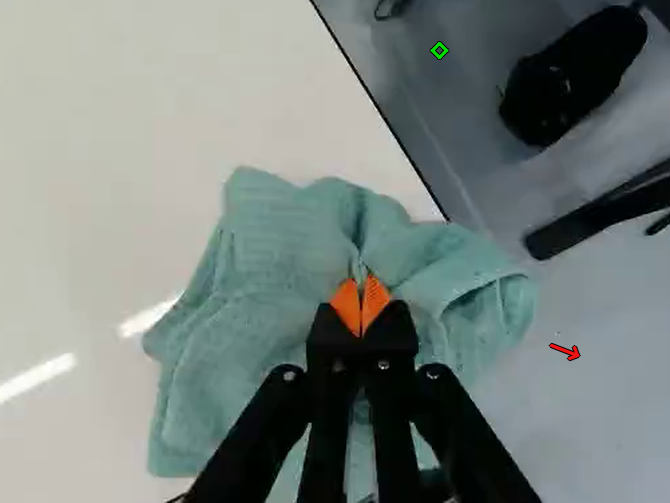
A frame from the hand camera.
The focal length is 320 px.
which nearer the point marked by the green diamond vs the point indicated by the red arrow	the point indicated by the red arrow
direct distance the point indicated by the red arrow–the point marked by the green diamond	105 cm
